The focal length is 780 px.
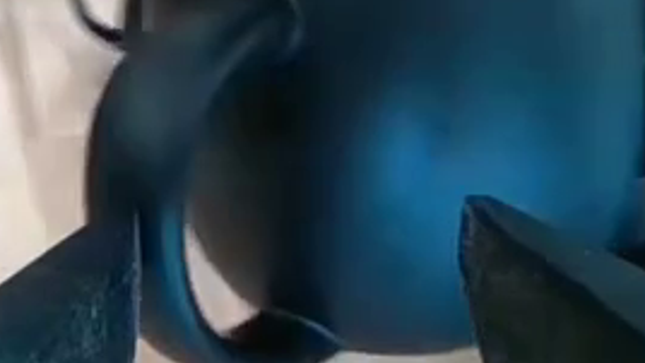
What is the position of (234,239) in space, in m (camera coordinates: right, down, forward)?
(-0.018, 0.011, 0.154)

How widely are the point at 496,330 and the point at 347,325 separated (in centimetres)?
5.9

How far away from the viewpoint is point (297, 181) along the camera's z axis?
142mm

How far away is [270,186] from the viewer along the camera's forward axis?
5.67 inches

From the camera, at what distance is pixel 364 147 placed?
0.139 metres

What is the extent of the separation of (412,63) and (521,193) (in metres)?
0.034

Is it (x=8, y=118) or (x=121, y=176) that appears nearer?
(x=121, y=176)

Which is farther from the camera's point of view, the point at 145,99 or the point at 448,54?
the point at 448,54

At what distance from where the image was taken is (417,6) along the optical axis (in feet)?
0.428

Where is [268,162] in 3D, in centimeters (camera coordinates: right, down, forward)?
(-1.0, -0.4, 14.2)

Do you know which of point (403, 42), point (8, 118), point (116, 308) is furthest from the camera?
point (8, 118)

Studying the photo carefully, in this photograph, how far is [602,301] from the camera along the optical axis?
0.081 meters

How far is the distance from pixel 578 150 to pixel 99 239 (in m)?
0.096

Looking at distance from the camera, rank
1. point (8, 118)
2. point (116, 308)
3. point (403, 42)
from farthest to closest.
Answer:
point (8, 118) → point (403, 42) → point (116, 308)

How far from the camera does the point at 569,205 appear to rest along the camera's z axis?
0.155 m

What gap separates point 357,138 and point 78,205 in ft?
1.160

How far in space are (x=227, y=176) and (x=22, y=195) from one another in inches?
13.31

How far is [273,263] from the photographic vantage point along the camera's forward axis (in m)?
0.152

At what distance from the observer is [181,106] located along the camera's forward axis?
0.352ft

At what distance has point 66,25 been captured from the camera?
546mm

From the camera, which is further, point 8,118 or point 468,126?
point 8,118

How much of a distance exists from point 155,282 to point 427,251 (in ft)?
0.189

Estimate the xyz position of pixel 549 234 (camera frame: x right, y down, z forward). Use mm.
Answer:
(26, 6, 96)
